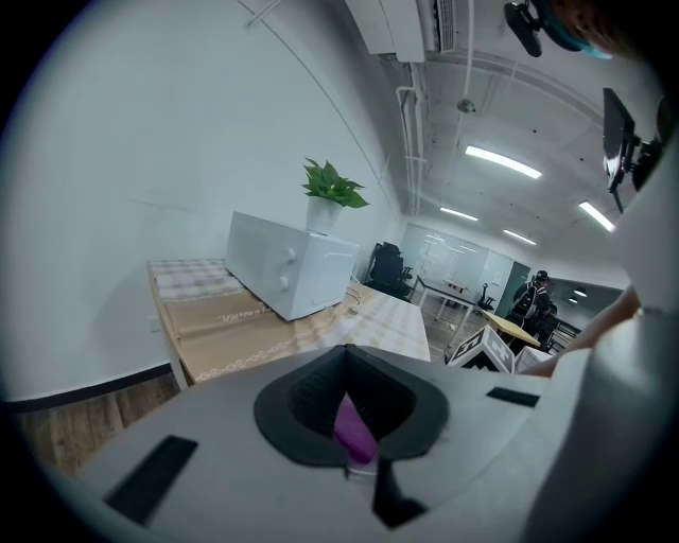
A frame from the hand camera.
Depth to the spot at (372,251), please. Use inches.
144.9 in
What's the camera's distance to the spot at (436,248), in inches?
200.7 in
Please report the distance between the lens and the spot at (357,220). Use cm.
234.0 cm
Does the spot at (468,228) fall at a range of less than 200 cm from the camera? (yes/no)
no
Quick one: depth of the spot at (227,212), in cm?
76.5 cm
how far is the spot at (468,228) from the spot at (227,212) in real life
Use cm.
641.4 cm
